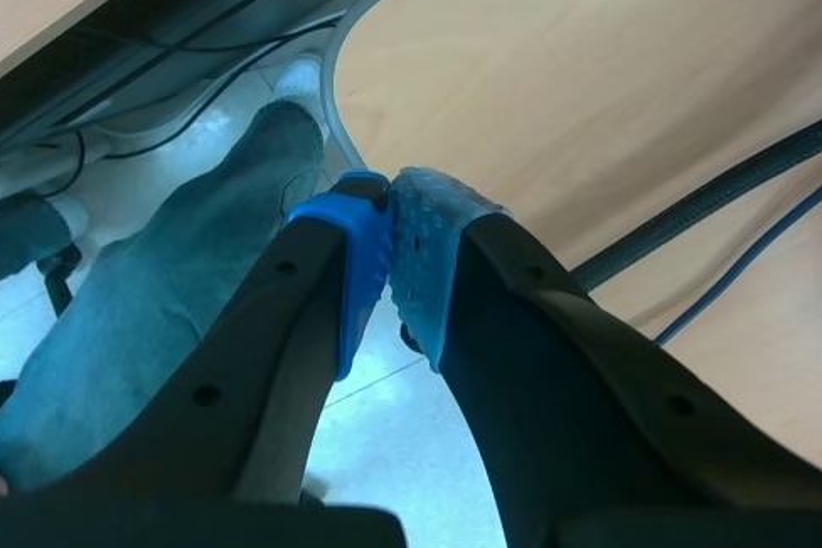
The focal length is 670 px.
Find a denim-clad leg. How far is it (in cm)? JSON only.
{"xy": [154, 290], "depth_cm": 66.0}
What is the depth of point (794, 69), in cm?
32.5
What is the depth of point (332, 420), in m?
1.230
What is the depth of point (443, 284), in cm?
10.9
